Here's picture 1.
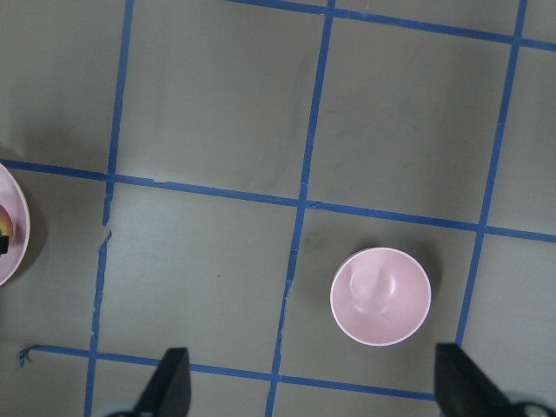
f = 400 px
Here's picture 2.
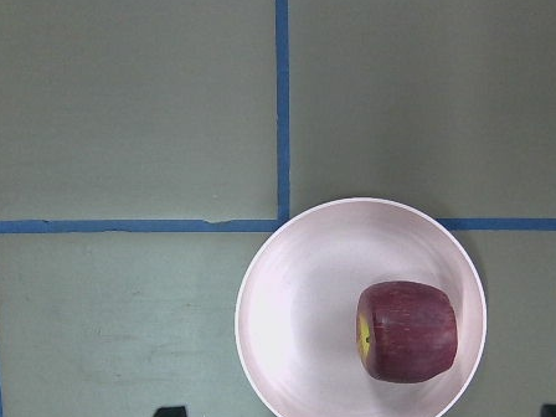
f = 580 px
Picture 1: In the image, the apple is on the left.
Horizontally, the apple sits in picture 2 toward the right.
